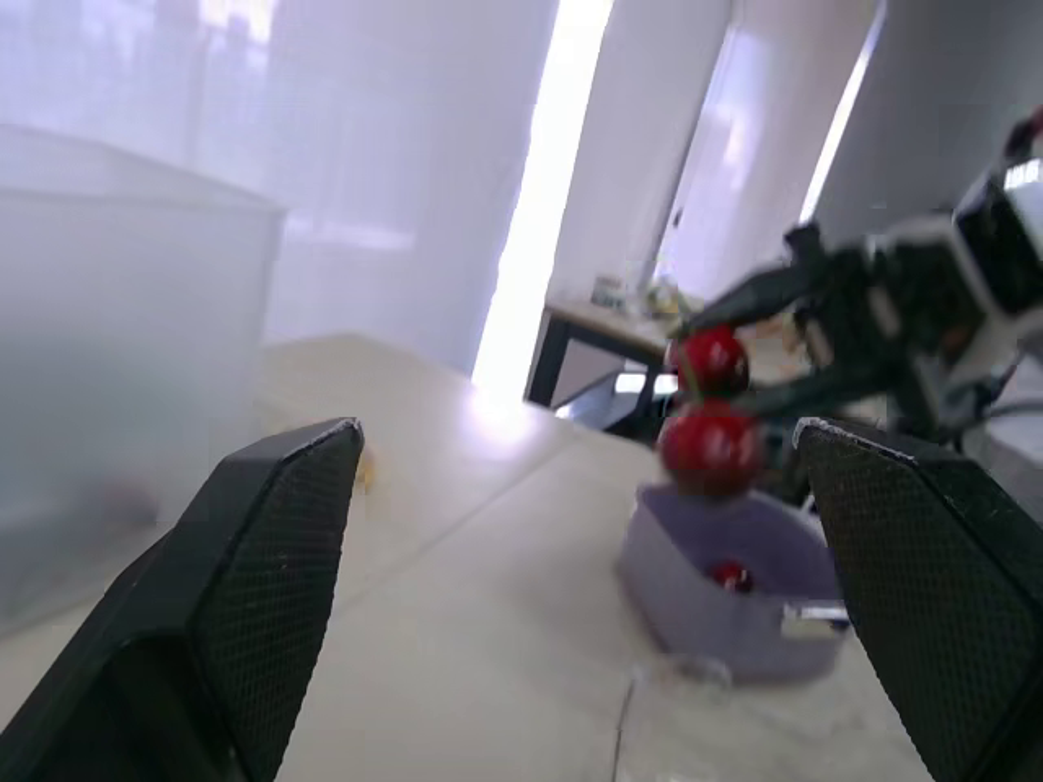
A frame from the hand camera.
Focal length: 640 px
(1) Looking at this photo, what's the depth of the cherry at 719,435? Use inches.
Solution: 8.3 in.
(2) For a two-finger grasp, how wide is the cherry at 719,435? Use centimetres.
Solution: 3.2 cm.
